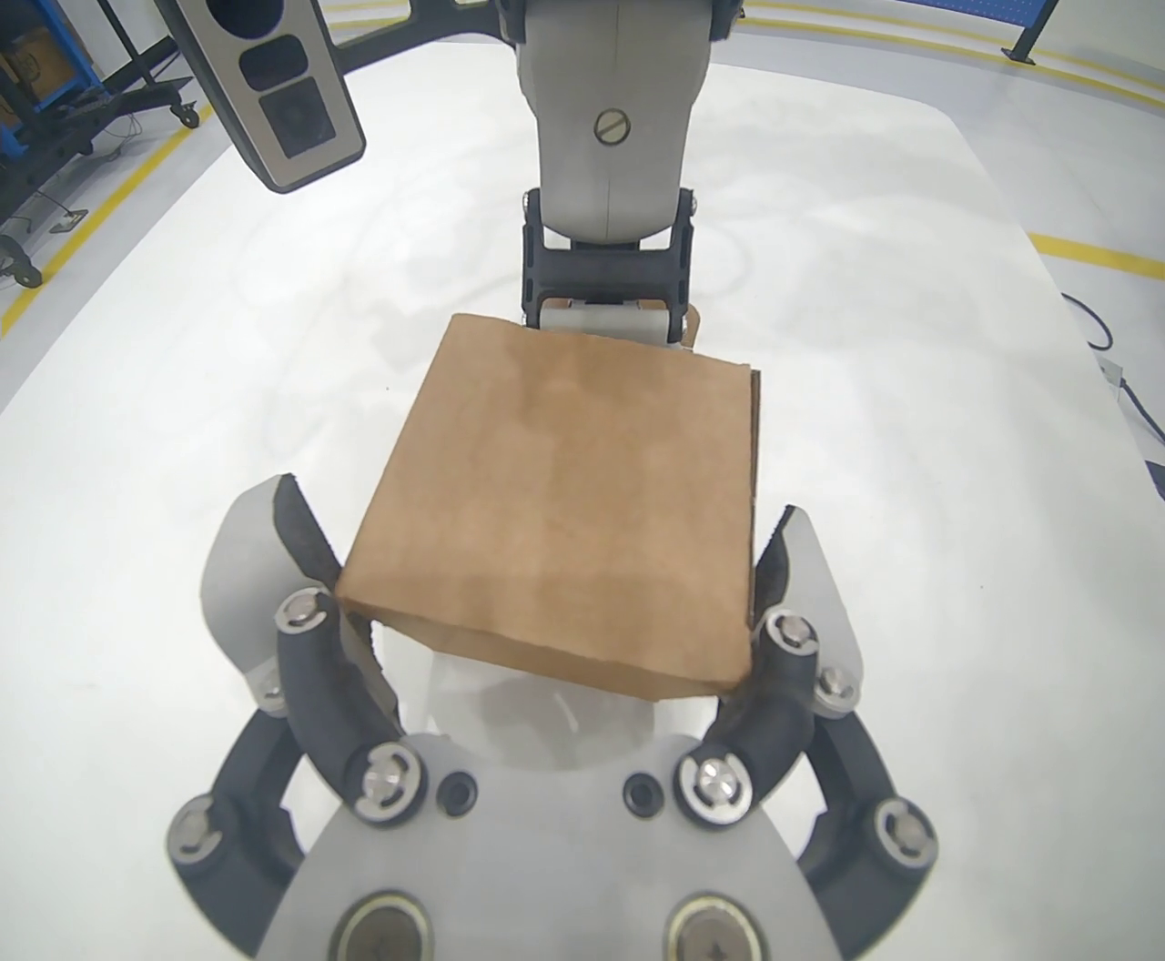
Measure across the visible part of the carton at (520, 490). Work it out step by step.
True span ≈ 8.1 cm
Edge pixels: (388, 460), (751, 545)
Span in pixels = sqrt((751 - 388)^2 + (545 - 460)^2) = 373 px
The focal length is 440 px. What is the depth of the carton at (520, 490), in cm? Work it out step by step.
Distance = focal length * true span / span in pixels = 440 * 8.1 / 373 = 9.6 cm
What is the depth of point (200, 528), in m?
0.175
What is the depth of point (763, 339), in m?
0.227
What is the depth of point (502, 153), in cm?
30.3
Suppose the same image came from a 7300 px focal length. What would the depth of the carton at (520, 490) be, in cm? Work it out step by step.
Distance = focal length * true span / span in pixels = 7300 * 8.1 / 373 = 158.5 cm
